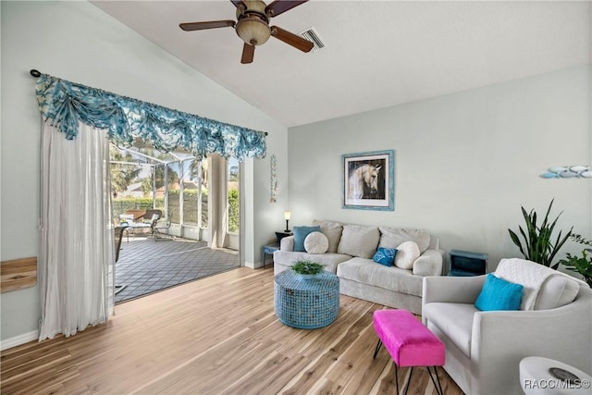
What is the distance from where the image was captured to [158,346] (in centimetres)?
228

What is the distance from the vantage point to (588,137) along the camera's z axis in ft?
8.61

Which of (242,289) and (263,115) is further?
(263,115)

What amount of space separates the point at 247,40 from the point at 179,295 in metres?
3.19

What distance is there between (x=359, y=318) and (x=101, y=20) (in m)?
4.44

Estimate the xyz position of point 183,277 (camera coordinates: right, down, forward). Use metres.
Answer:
(-1.84, 1.32, 4.02)

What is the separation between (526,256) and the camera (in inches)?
109

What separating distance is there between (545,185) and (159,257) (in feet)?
21.0

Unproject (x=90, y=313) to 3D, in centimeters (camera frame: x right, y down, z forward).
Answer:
(-217, 122, 259)

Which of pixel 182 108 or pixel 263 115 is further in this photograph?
pixel 263 115

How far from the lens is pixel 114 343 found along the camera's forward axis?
91.5 inches

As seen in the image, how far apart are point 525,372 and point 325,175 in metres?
3.69

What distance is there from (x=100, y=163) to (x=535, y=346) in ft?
13.1

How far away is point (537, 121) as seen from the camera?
2.87 metres

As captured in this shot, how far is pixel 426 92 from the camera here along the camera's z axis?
3439 mm

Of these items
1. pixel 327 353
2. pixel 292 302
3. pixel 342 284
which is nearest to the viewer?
pixel 327 353

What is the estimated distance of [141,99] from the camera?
3.05m

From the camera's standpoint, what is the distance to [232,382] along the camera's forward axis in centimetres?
185

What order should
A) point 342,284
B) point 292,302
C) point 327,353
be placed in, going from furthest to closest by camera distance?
point 342,284
point 292,302
point 327,353

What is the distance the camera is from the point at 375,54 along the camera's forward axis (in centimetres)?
285

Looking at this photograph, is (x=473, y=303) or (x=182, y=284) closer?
(x=473, y=303)

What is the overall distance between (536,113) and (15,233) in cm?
556

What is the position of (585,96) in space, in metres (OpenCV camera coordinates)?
(3.10, -1.08, 2.63)
